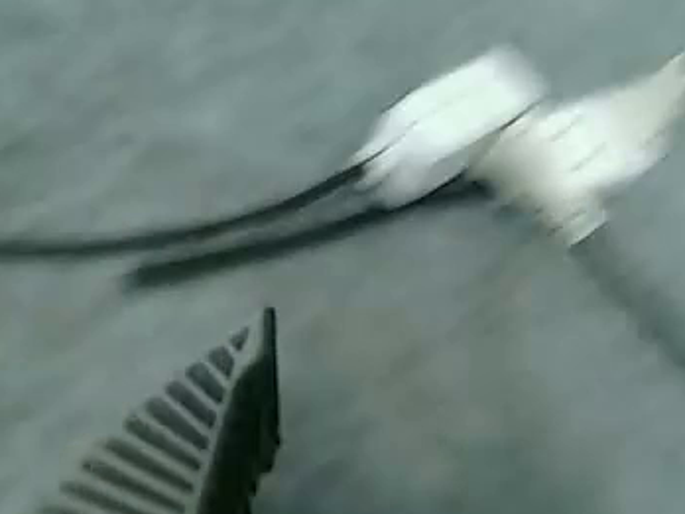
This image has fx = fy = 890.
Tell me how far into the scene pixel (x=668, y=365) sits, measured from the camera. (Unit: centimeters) 26.6 cm
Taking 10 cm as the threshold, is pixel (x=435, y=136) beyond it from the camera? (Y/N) Y
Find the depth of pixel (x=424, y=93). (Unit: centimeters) 23.8 cm
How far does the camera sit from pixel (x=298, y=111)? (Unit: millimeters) 258 mm
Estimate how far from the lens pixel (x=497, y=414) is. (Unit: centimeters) 23.0 cm
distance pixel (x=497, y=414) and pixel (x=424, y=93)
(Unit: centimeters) 8.7 cm
